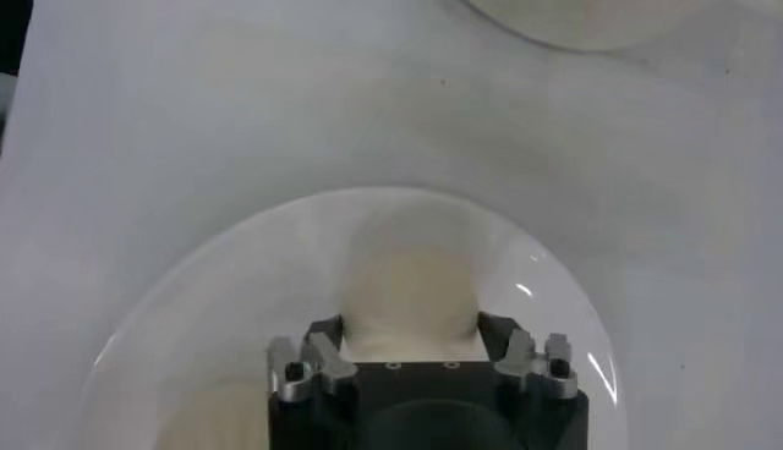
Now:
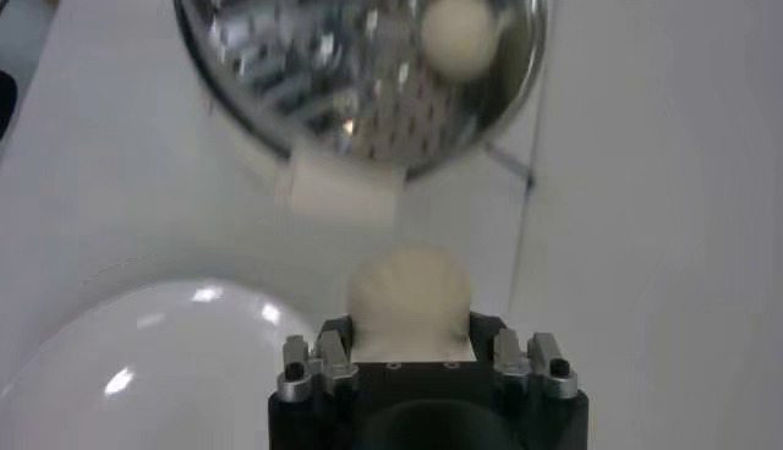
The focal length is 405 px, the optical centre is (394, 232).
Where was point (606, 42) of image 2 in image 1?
out of view
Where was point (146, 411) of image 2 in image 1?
hidden
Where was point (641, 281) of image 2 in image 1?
out of view
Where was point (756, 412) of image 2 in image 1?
out of view
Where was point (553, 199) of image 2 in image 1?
out of view
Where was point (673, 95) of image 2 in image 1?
out of view
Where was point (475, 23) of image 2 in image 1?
out of view
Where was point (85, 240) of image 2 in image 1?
[190, 121]
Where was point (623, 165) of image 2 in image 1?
out of view
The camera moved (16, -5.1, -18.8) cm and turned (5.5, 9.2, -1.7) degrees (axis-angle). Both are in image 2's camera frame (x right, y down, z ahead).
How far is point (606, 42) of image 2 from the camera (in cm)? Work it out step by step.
In image 1: out of view, so can't triangulate
Estimated depth: about 59.3 cm
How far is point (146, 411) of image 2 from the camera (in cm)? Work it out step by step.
In image 1: hidden, so can't triangulate
Estimated depth: about 39.6 cm
